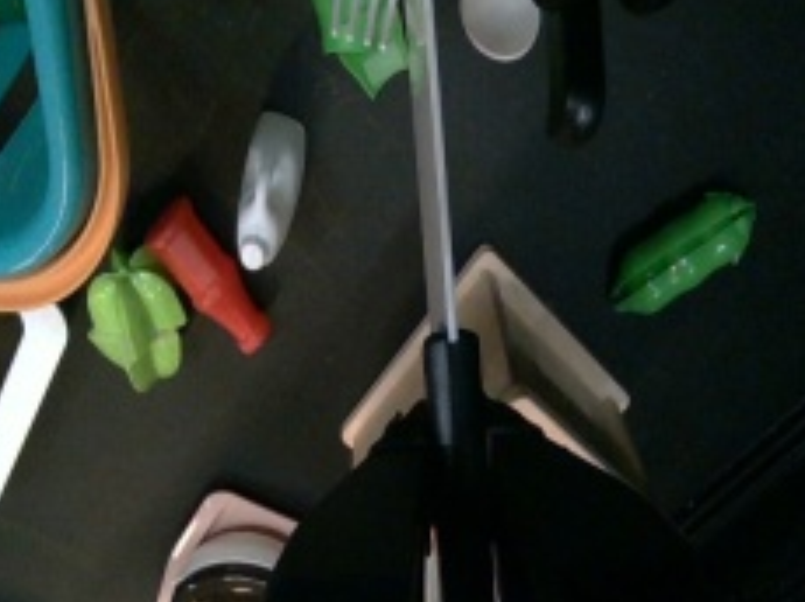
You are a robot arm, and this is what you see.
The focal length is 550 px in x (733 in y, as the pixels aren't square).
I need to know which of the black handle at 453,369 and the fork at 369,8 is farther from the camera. fork
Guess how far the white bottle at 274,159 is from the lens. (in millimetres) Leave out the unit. 264
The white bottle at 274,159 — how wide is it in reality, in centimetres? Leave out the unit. 2.5
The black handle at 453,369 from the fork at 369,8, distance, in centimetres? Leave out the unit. 18.5
